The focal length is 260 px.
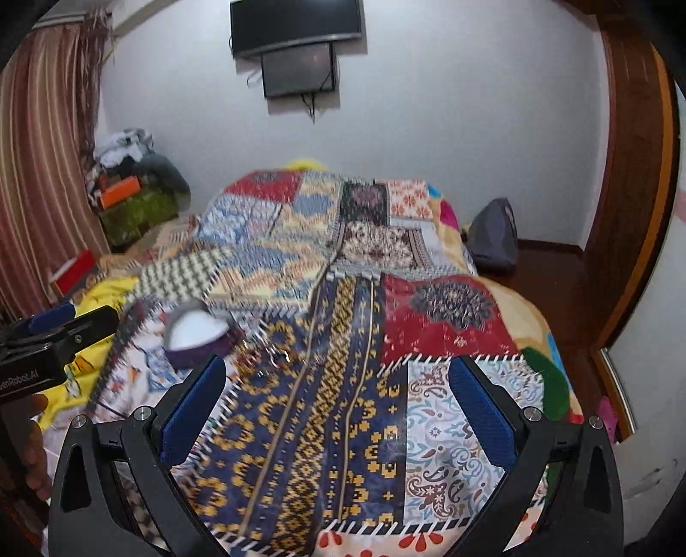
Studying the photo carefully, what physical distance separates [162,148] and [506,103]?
2205 mm

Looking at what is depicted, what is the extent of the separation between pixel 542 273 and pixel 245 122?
2.023m

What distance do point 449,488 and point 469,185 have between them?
62.33 inches

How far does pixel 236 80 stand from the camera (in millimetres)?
1124

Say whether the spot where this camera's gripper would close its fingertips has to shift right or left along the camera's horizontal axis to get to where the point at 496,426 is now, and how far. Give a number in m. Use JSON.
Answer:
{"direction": "right", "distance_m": 0.053}

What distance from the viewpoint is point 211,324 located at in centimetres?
30.7

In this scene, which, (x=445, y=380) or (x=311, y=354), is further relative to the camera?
(x=311, y=354)

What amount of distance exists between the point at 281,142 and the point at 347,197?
0.899 metres

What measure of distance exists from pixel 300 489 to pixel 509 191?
1752 mm

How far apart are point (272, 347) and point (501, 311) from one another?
28.7 centimetres

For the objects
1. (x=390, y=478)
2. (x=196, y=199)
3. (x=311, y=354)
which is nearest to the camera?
(x=390, y=478)

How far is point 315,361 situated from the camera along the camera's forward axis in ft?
0.959

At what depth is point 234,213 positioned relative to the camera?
69.9cm

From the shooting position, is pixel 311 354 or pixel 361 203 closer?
pixel 311 354

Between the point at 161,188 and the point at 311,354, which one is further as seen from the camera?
the point at 161,188

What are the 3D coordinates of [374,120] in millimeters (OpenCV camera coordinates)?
(213, -874, 1218)

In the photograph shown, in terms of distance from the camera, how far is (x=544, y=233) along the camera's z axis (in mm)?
1406

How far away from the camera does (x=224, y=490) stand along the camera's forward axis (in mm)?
145

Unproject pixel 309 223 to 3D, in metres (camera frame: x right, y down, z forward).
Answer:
(-0.066, -0.157, 0.686)

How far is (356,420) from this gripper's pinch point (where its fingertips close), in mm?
103

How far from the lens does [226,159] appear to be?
1.431 meters

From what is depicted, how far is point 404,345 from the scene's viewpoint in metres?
0.255

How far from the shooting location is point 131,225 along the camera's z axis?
1256 millimetres

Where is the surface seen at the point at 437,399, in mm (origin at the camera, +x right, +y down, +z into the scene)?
(80, 91, 183)

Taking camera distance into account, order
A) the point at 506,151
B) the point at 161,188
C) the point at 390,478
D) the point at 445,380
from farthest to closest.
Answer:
1. the point at 161,188
2. the point at 506,151
3. the point at 445,380
4. the point at 390,478

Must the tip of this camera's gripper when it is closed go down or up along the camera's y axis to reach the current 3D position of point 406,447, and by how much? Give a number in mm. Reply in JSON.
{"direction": "down", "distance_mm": 83}

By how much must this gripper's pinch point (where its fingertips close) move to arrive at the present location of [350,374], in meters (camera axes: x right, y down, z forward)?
(0.015, 0.059, 0.136)
